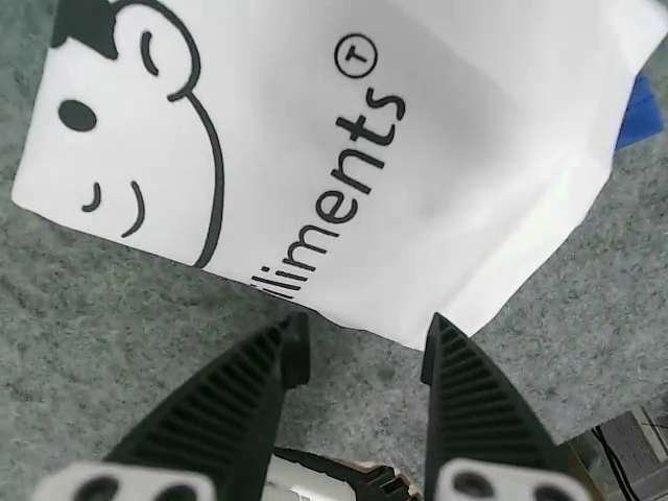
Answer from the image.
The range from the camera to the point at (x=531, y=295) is 9.1 in.
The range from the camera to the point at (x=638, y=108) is 5.7 in.
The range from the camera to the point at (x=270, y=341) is 4.6 in.
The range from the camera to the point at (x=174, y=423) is 3.4 in.
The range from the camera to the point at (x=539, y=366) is 9.6 in.
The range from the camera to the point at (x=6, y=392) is 9.6 in.
